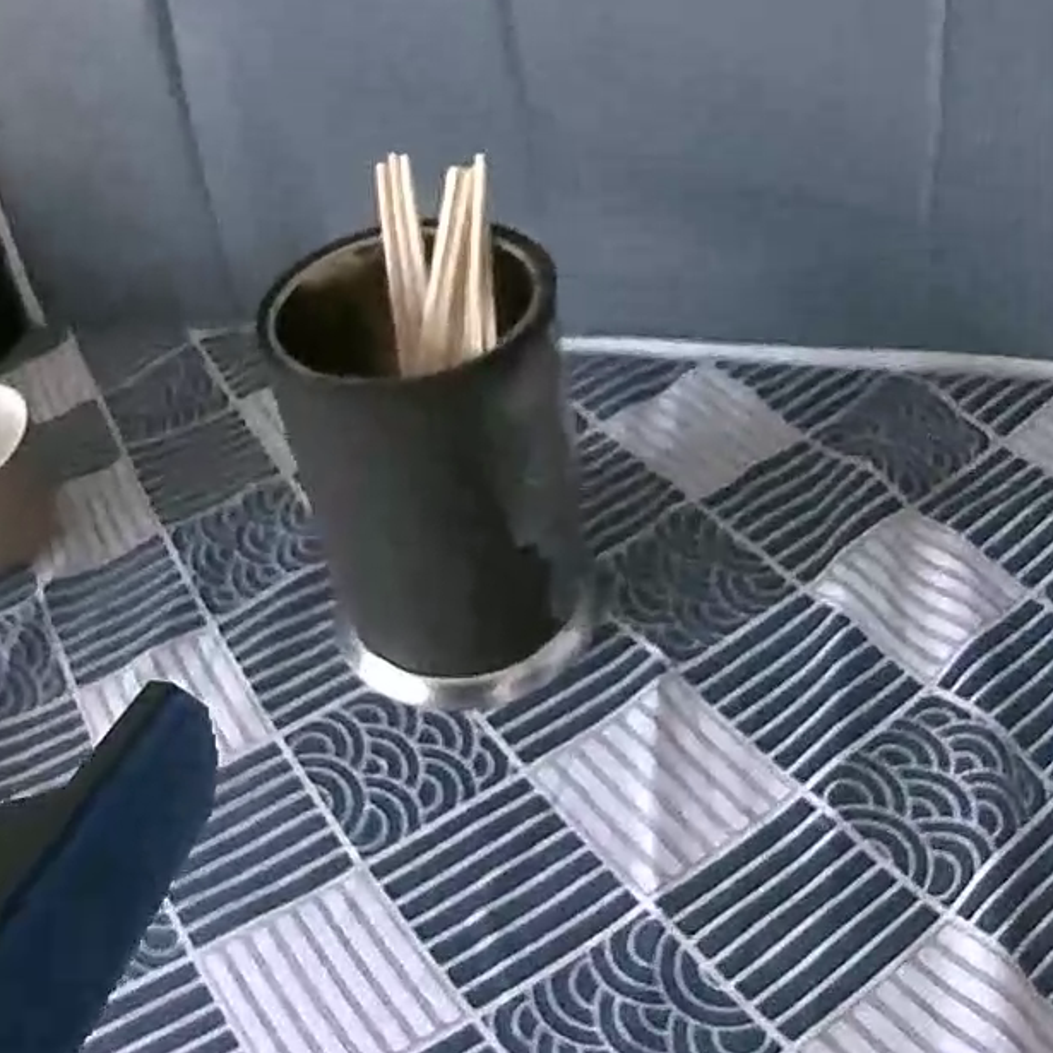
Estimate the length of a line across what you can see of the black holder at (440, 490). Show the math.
Actual span ≈ 10.3 cm
Edges: (298, 483), (572, 445)
Span in pixels = √((572 - 298)² + (483 - 445)²) = 277 px
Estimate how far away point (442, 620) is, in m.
0.398
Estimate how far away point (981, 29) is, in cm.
44.8
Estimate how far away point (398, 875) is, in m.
0.358
